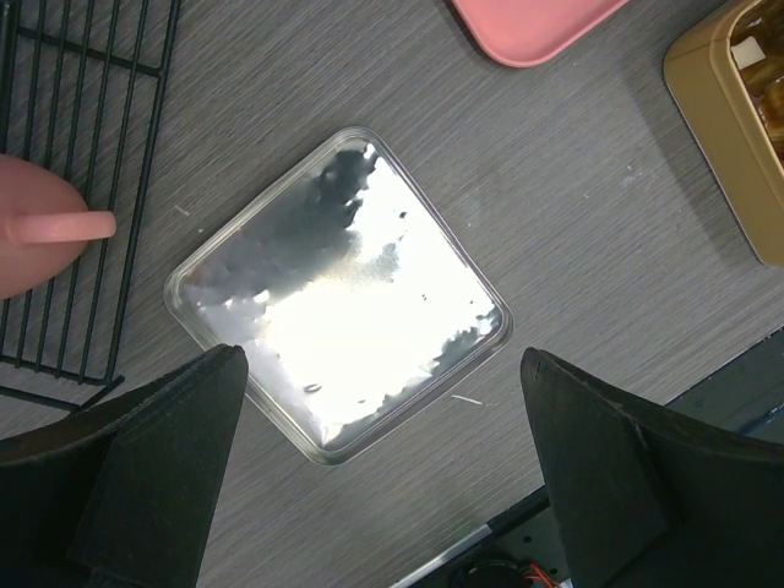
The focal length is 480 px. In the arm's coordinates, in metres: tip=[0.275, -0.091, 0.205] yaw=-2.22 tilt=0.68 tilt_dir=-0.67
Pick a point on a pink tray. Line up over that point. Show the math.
Pink tray: pixel (521, 33)
Where the gripper would land: (379, 268)
Gap right in the image ≈ 0.090 m
Gap up in the image ≈ 0.151 m
Image right, in the arm's axes = (cos(yaw), sin(yaw)) = (cos(-2.22), sin(-2.22)) = (-0.605, -0.797)
Image up, in the arm's axes = (-sin(yaw), cos(yaw)) = (0.797, -0.605)
Move = gap right · image right + gap up · image up = 0.090 · (-0.605, -0.797) + 0.151 · (0.797, -0.605) = (0.066, -0.163) m
New position = tip + move = (0.275, -0.091) + (0.066, -0.163) = (0.341, -0.254) m
Distance to move = √(0.066² + (-0.163)²) = 0.176 m
Lined up before moving (within 0.02 m)? 0.176 ≥ 0.02, so no
